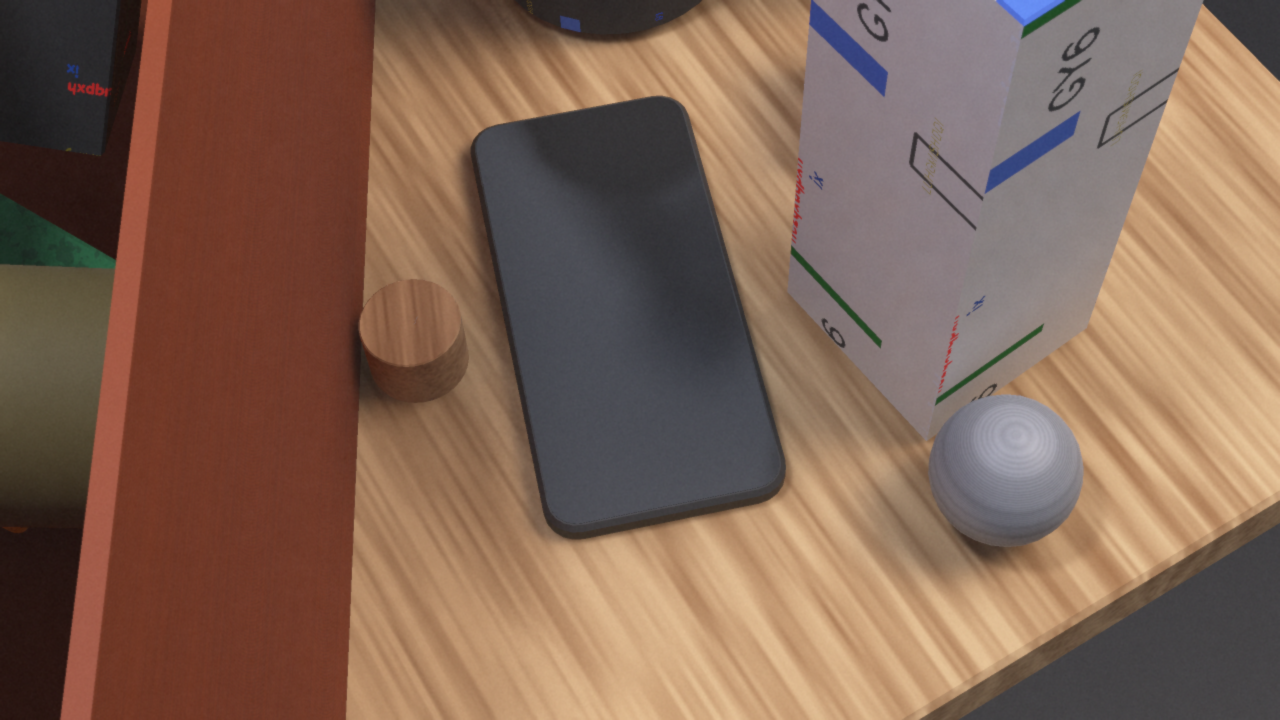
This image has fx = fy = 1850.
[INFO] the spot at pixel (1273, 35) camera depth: 154.8 cm
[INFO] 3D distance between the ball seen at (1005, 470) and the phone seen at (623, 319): 12.9 cm
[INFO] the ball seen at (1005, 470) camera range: 49.9 cm
